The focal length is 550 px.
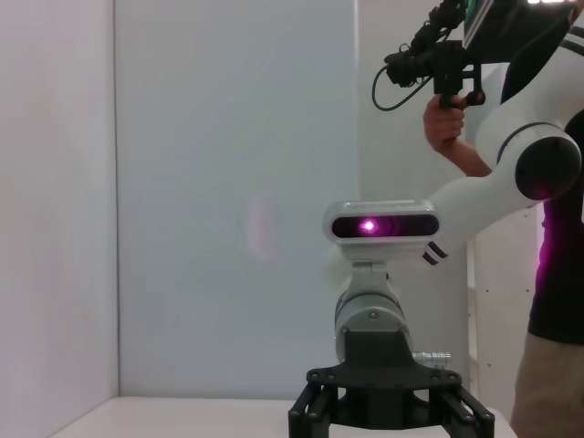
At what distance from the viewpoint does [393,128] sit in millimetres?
1539

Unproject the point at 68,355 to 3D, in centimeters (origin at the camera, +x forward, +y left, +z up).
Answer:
(74.9, 29.0, -17.9)

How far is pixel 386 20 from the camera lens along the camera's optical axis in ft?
5.104

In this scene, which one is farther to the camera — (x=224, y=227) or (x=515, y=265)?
(x=515, y=265)

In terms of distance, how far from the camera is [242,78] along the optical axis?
85.4cm

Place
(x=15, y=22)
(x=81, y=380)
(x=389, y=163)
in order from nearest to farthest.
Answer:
(x=15, y=22) < (x=81, y=380) < (x=389, y=163)

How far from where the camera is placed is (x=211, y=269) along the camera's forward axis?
875 millimetres

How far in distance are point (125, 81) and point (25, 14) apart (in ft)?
0.714

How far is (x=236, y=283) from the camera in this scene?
871 mm

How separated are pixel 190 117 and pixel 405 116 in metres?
0.827

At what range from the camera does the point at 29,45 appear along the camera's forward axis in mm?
684

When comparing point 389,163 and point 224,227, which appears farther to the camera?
point 389,163

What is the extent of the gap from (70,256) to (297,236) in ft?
1.071

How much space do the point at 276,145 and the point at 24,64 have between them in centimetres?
35.7

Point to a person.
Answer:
(556, 301)

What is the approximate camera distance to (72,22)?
77.6 centimetres

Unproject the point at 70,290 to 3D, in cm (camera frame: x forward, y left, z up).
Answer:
(75.9, 29.1, -9.4)

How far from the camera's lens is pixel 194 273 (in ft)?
2.883
